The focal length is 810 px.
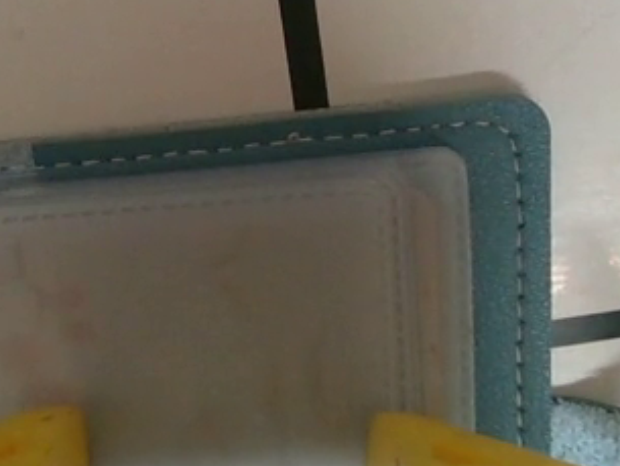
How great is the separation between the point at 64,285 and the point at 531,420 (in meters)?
0.060

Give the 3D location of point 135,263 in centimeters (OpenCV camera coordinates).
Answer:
(-2.0, 0.3, 8.9)

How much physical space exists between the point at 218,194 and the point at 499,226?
0.033 m

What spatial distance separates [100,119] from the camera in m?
0.090

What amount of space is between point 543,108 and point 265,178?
0.033 m

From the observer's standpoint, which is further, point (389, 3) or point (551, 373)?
point (551, 373)

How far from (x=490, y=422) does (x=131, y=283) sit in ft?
0.158

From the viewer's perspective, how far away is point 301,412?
9.7 centimetres

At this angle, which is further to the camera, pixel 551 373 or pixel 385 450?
pixel 551 373

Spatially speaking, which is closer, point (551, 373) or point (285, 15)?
point (285, 15)

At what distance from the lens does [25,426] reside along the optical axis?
83 mm

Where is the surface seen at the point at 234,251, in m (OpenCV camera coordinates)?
(-0.009, 0.002, 0.090)

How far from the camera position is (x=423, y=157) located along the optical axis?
3.56 inches

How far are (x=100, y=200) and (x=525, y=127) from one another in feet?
0.159

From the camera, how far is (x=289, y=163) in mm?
90

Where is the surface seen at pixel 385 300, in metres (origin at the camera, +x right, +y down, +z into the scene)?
(0.008, 0.007, 0.094)

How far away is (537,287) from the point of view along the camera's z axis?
0.100 m

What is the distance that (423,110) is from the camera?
0.299 feet

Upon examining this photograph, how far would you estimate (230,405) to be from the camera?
0.314ft

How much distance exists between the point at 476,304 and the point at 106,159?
0.046 m

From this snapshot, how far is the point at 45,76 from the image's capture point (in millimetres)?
87
